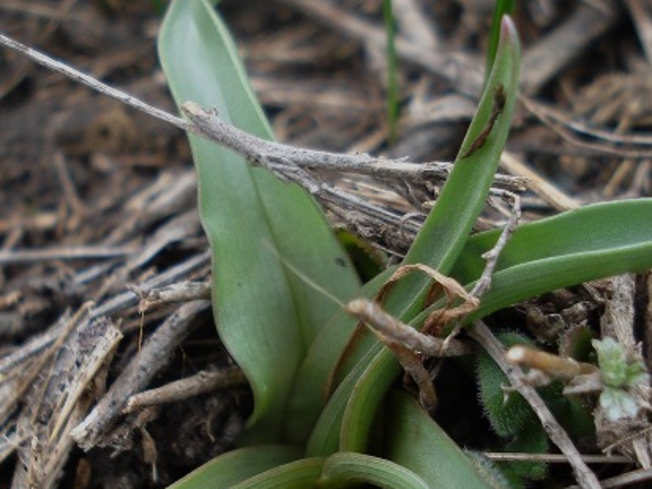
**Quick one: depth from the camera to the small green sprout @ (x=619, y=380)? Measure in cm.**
~17.2cm

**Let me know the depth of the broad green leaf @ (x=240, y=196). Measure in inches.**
~7.6in

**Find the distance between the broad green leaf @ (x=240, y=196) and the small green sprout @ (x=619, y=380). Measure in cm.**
~5.9cm

